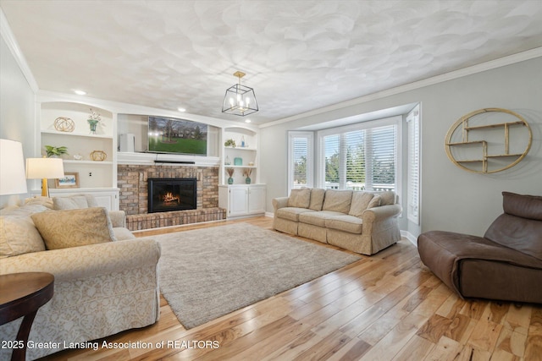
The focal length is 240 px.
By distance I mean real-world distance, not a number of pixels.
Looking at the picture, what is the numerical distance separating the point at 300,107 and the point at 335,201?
2183 millimetres

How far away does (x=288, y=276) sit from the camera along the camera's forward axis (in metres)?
2.74

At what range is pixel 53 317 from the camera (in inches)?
59.4

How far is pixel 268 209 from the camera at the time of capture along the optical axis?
681cm

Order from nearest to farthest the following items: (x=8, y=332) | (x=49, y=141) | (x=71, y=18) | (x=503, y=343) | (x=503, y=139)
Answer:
(x=8, y=332), (x=503, y=343), (x=71, y=18), (x=503, y=139), (x=49, y=141)

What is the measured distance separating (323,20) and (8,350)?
130 inches

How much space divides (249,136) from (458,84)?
5.06m

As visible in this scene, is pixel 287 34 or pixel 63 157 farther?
pixel 63 157

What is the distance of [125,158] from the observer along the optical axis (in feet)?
16.8

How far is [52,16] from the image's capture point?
224cm

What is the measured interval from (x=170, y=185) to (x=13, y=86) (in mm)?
3252

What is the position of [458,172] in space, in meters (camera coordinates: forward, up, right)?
(3.37, 0.12, 2.62)

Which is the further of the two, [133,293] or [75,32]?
[75,32]

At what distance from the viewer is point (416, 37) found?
8.38 ft

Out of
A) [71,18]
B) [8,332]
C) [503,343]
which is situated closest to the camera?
[8,332]

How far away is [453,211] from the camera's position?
3.41m

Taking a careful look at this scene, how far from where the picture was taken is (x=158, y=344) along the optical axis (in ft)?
5.44

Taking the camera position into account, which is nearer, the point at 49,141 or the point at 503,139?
the point at 503,139

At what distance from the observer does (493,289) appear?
2182mm

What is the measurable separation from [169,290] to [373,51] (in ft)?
11.4

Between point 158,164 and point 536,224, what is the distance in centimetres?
614

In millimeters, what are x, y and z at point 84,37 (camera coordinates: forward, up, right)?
(2574, 1531, -1997)

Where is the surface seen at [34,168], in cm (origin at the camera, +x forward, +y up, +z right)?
(303, 15, -298)
